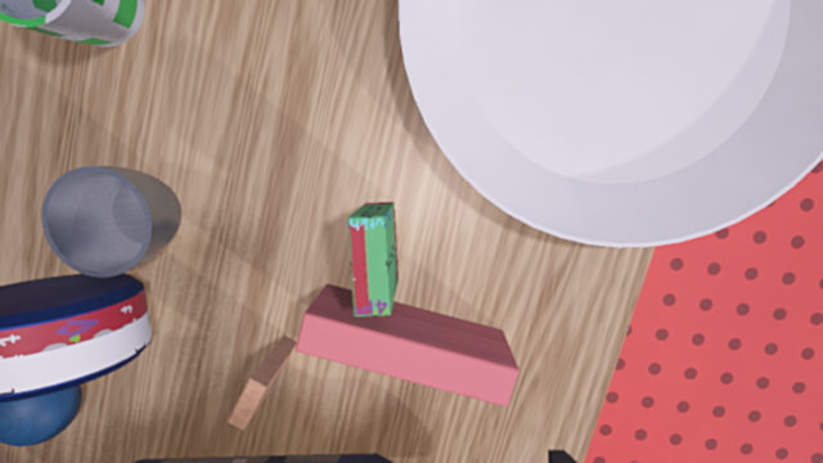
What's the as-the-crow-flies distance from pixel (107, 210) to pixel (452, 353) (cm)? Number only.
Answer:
19.1
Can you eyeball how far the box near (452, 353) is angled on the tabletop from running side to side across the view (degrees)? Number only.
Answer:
15
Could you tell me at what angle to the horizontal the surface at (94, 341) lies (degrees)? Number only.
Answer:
62
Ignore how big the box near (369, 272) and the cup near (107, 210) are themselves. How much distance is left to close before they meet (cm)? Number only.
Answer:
9.1
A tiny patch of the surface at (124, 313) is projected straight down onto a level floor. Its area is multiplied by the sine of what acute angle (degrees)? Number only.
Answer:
8
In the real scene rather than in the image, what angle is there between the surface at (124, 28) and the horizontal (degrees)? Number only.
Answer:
86
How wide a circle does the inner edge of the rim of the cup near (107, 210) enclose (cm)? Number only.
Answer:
4.5
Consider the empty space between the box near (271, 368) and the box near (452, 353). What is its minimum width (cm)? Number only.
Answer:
2.0
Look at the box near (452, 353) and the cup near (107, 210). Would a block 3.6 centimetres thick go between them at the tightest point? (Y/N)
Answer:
Y
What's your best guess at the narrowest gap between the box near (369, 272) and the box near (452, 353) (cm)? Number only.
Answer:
0.8
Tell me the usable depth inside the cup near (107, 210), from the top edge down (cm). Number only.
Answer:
3.9
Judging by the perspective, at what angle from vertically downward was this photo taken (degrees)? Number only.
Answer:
9
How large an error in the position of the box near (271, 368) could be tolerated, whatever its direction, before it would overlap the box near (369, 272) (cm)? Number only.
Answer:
5.3
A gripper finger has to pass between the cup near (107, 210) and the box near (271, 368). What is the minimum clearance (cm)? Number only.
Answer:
7.2
